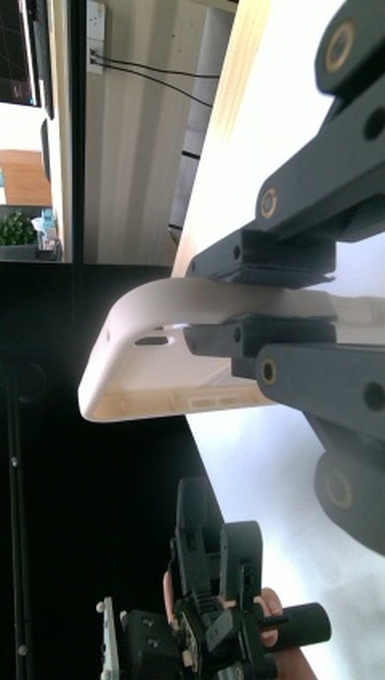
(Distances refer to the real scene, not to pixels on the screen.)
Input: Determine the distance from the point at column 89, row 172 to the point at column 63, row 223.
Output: ~0.232 m
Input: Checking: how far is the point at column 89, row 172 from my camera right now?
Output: Around 1.388 m.
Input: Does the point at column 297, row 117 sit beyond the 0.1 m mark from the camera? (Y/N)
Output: Y.
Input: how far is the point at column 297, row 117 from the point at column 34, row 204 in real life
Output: Around 4.706 m.
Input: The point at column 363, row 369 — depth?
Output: 0.047 m.
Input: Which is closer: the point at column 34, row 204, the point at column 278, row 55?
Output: It looks like the point at column 278, row 55 is nearer.
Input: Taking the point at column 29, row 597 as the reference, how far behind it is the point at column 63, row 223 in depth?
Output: Around 0.442 m deeper.
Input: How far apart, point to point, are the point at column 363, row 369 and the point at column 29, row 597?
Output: About 1.314 m apart.
